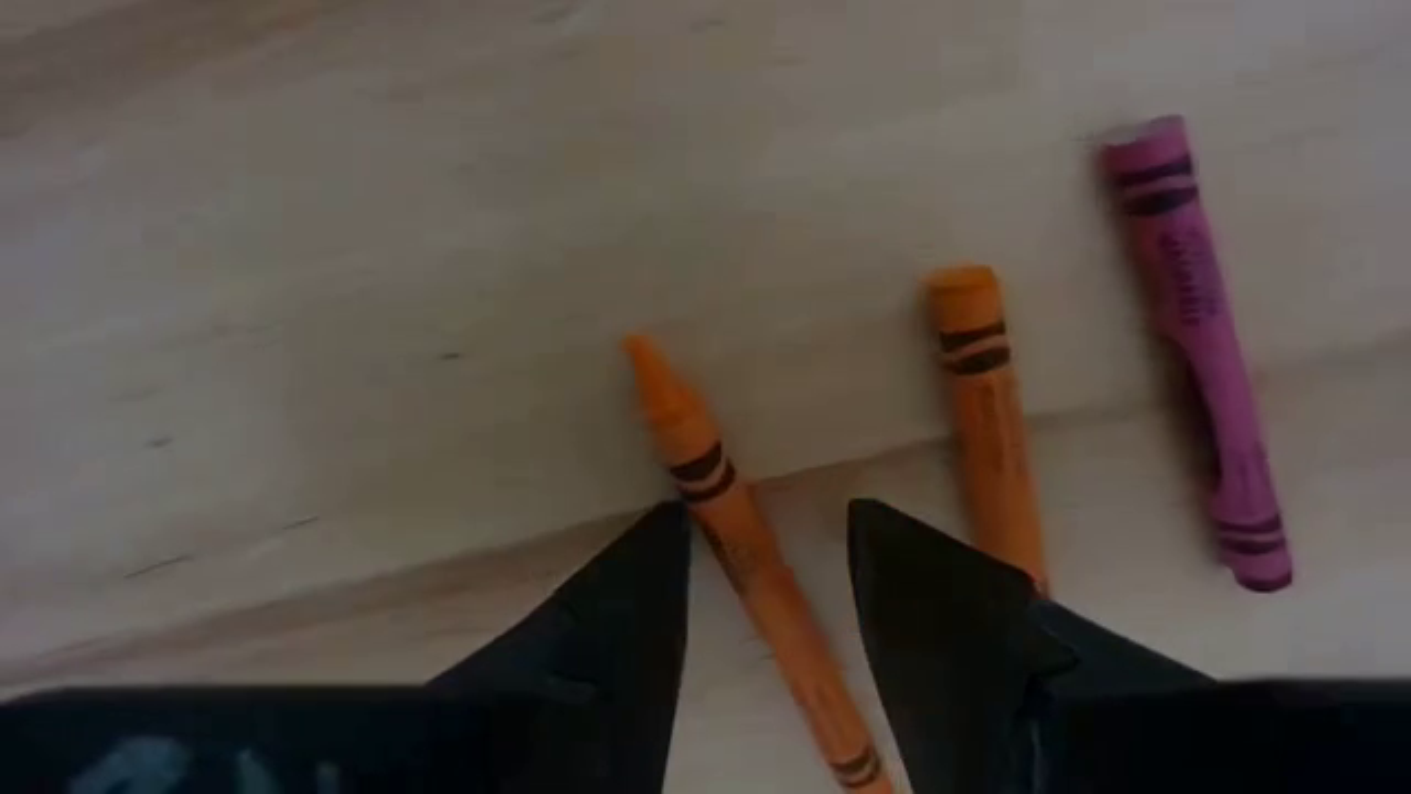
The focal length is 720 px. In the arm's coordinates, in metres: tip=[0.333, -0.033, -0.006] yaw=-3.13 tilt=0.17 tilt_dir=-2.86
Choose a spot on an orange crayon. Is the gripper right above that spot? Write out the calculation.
Orange crayon: at (717, 497)
Going straight down, the gripper lands at: (776, 528)
Gap right in the picture ≈ -0.010 m
Gap up in the picture ≈ 0.008 m
Picture right, in the arm's axes = (cos(yaw), sin(yaw)) = (cos(-3.13), sin(-3.13)) = (-1.000, -0.012)
Picture up, in the arm's axes = (-sin(yaw), cos(yaw)) = (0.012, -1.000)
Move = gap right · picture right + gap up · picture up = -0.010 · (-1.000, -0.012) + 0.008 · (0.012, -1.000) = (0.010, -0.008) m
Goal = tip + move = (0.333, -0.033) + (0.010, -0.008) = (0.343, -0.041) m
Length of the move = √(0.010² + (-0.008)²) = 0.013 m
Lined up (within 0.02 m)? 0.013 < 0.02, so yes
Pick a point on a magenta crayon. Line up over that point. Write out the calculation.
Magenta crayon: at (1196, 351)
Going straight down, the gripper lands at: (776, 528)
Gap right in the picture ≈ 0.058 m
Gap up in the picture ≈ 0.027 m
Picture right, in the arm's axes = (cos(yaw), sin(yaw)) = (cos(-3.13), sin(-3.13)) = (-1.000, -0.012)
Picture up, in the arm's axes = (-sin(yaw), cos(yaw)) = (0.012, -1.000)
Move = gap right · picture right + gap up · picture up = 0.058 · (-1.000, -0.012) + 0.027 · (0.012, -1.000) = (-0.058, -0.028) m
Goal = tip + move = (0.333, -0.033) + (-0.058, -0.028) = (0.275, -0.061) m
Length of the move = √((-0.058)² + (-0.028)²) = 0.064 m
Lined up before moving (within 0.02 m)? 0.064 ≥ 0.02, so no
